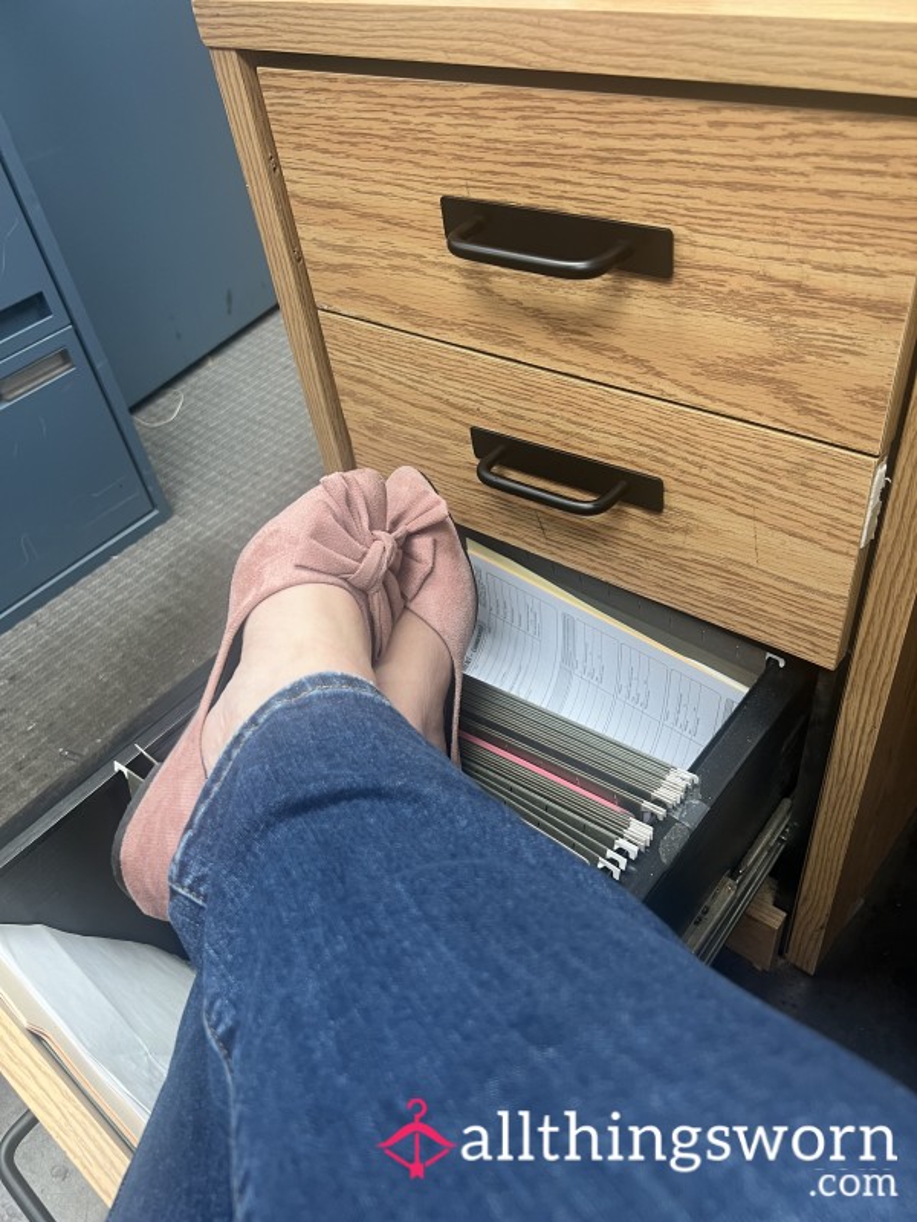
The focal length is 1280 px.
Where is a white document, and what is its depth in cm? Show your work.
Pixel: (590, 666)
Opposite edges: (480, 605), (716, 730)
Span in pixels = √((716 - 480)² + (730 - 605)²) = 267 px
Actual span ≈ 18.4 cm
Distance from the camera = focal length · actual span / span in pixels = 1280 · 18.4 / 267 = 88.2 cm
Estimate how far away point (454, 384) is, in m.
0.774
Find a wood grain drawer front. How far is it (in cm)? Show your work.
Pixel: (712, 471)
Opposite edges: (332, 365), (855, 576)
Span in pixels = √((855 - 332)² + (576 - 365)²) = 564 px
Actual span ≈ 32.3 cm
Distance from the camera = focal length · actual span / span in pixels = 1280 · 32.3 / 564 = 73.3 cm
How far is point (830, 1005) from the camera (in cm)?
95.8
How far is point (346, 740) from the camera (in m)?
0.642
